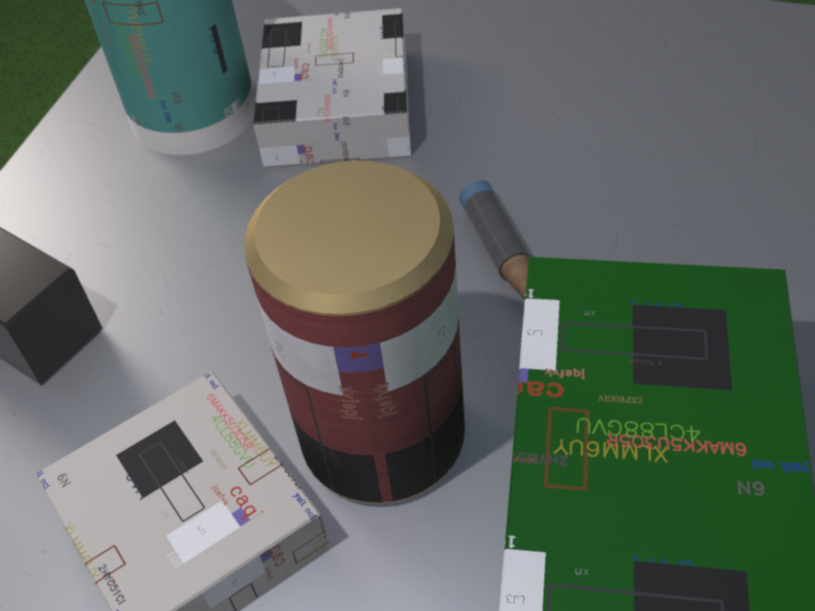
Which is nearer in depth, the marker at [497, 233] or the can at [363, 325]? The can.
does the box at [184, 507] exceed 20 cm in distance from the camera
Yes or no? Yes.
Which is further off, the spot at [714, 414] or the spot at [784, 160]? The spot at [784, 160].
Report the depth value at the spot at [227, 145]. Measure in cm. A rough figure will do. 53 cm.
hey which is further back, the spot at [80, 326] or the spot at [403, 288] The spot at [80, 326].
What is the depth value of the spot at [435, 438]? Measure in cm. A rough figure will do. 37 cm.
